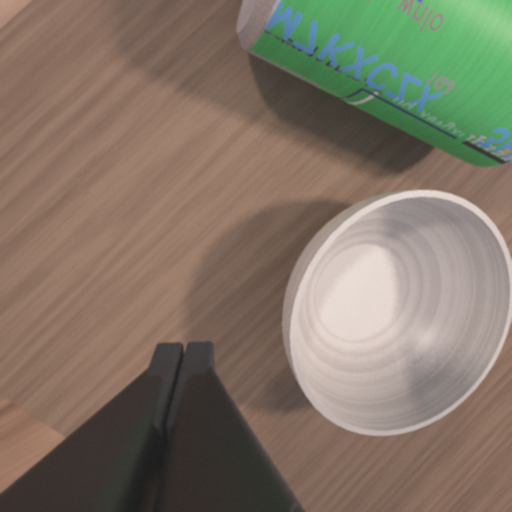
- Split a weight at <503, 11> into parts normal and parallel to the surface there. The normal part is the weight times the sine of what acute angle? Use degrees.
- 88°
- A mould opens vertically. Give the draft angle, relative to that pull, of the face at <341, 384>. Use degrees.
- 39°
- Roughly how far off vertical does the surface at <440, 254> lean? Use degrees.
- 44°
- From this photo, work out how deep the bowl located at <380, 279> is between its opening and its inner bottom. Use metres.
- 0.04 meters
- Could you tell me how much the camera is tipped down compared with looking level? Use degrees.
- 70°
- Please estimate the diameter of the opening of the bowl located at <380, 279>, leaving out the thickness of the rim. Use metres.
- 0.10 meters
